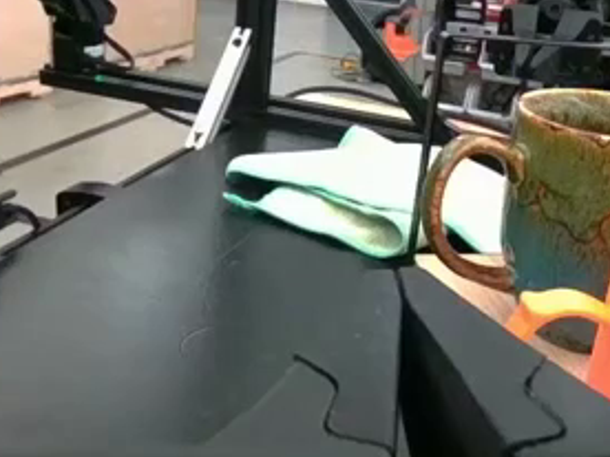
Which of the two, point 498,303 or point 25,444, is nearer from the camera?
point 25,444

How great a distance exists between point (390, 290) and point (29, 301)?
0.38 metres

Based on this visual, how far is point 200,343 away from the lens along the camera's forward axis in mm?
413

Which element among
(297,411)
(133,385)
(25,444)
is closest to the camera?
(297,411)

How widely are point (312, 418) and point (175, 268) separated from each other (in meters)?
0.43

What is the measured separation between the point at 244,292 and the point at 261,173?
18.4cm

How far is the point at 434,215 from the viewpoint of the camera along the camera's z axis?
1.081 ft

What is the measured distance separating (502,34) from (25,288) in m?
0.39

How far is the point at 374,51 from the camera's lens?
768 mm

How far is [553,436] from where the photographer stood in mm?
59

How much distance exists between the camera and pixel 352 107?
890 mm

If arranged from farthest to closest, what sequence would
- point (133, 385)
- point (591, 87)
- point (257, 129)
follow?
point (257, 129)
point (591, 87)
point (133, 385)

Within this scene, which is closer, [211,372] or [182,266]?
[211,372]

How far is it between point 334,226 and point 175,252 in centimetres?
12.6

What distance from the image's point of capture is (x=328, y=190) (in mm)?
594

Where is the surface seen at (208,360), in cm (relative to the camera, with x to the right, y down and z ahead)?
(-5.2, 7.2, 39.8)

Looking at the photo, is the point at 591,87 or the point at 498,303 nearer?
the point at 498,303

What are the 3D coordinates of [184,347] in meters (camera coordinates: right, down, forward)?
(-0.067, 0.066, 0.407)

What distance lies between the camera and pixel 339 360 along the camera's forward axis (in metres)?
0.07

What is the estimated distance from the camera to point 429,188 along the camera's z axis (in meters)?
0.33

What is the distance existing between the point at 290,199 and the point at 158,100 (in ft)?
1.24

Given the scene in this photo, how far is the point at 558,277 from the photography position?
327 mm

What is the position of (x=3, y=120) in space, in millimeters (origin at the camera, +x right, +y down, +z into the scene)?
(-1603, -579, 3810)
